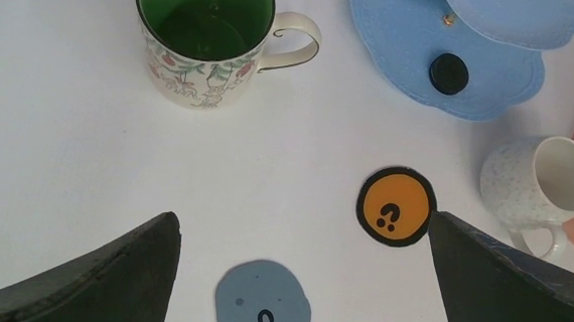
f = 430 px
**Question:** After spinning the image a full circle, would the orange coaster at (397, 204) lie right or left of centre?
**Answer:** Right.

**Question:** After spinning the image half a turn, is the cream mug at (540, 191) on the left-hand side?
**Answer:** Yes.

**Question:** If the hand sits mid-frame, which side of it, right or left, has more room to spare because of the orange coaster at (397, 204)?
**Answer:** Left.

